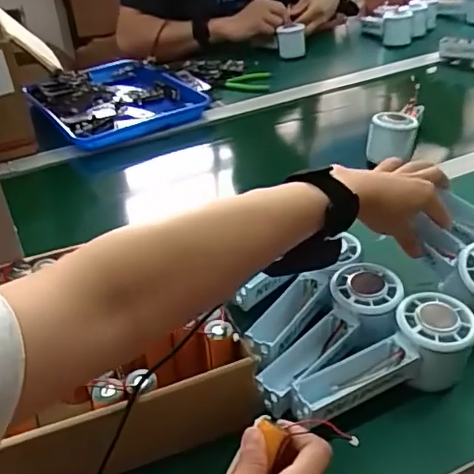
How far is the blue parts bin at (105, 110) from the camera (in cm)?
95.5
